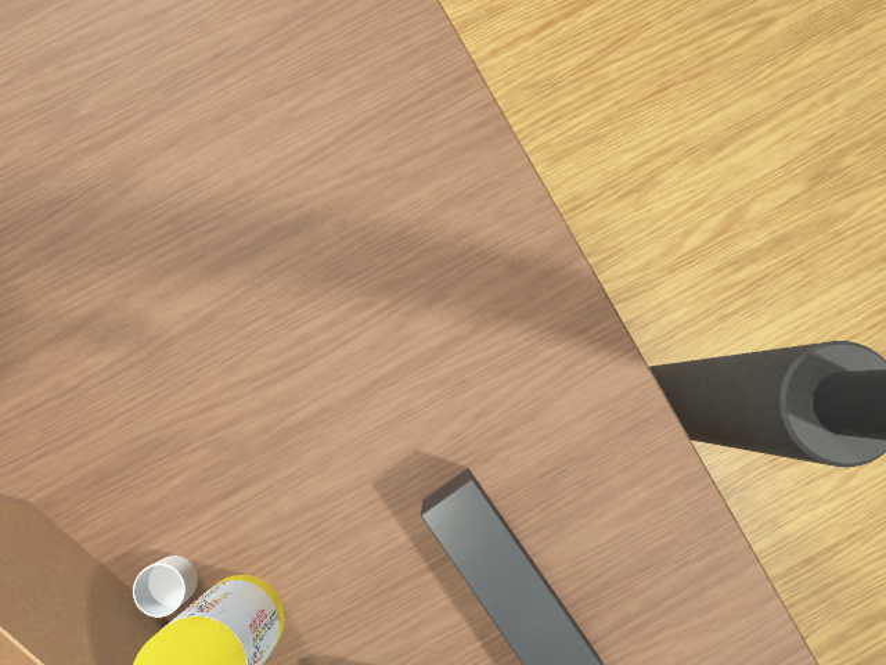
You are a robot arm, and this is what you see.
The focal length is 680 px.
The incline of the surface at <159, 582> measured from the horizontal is 0°.
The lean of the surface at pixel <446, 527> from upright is 90°.
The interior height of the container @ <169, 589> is 21 mm.
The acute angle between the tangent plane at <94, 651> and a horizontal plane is 90°.
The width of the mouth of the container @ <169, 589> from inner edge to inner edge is 33 mm.
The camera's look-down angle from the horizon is 85°.
